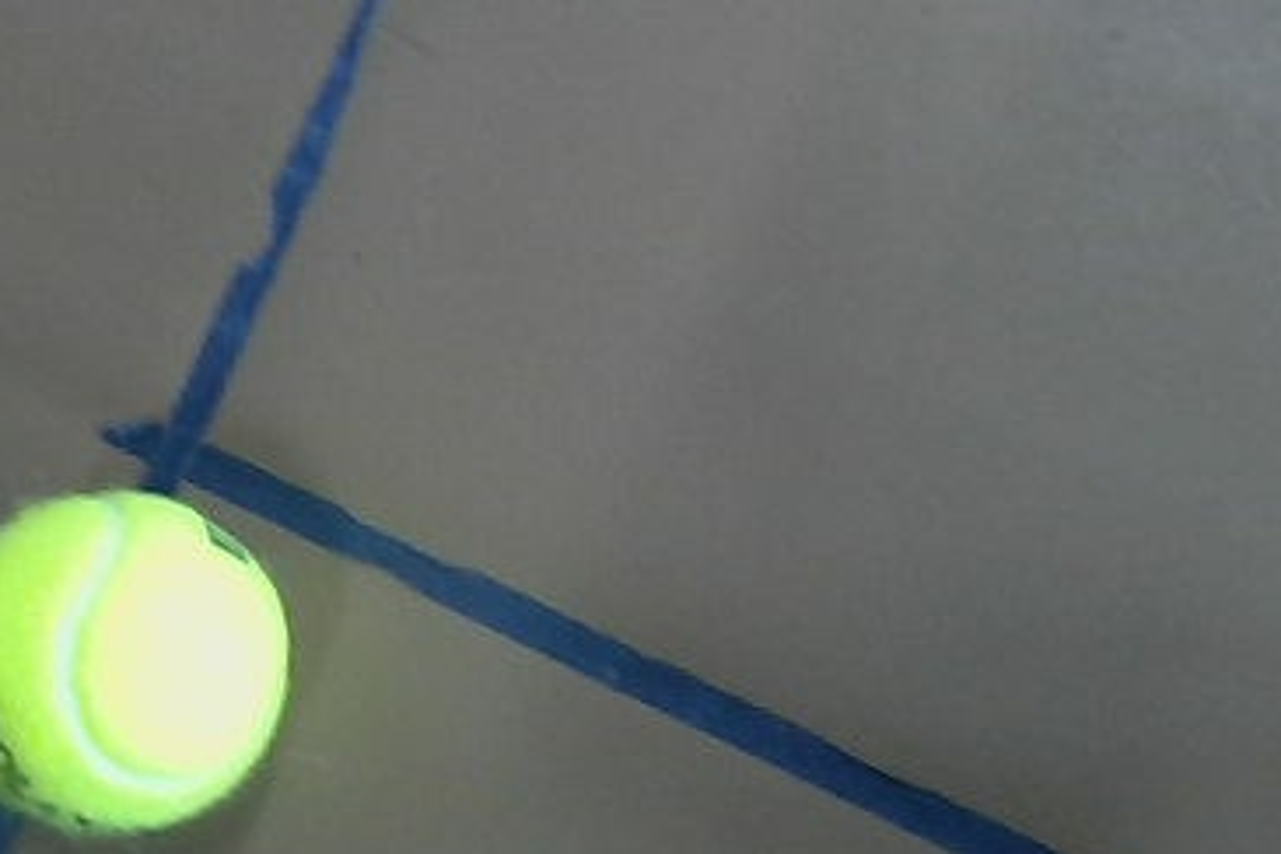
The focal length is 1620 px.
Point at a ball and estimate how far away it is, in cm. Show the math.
Location: (110, 631)
Opposite edges: (108, 495), (108, 831)
Apparent span = 831 − 495 = 336 px
Actual span ≈ 6.5 cm
Distance = focal length × actual span / apparent span = 1620 × 6.5 / 336 = 31.3 cm
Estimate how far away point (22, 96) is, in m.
0.39
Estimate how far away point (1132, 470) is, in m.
0.34
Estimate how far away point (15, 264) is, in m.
0.39
